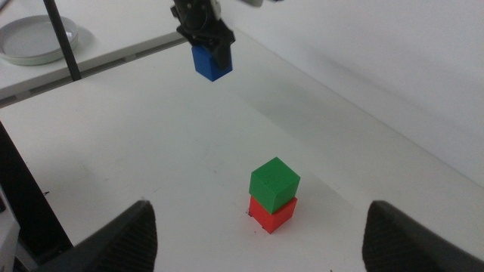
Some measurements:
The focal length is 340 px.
the red cube at pixel (271,221) left/right of gripper = Right.
tool tip to the small matte green cube at pixel (274,180) = 35.5 centimetres.
remaining stroke from the jaw tips to the red cube at pixel (271,221) = 33.1 centimetres.
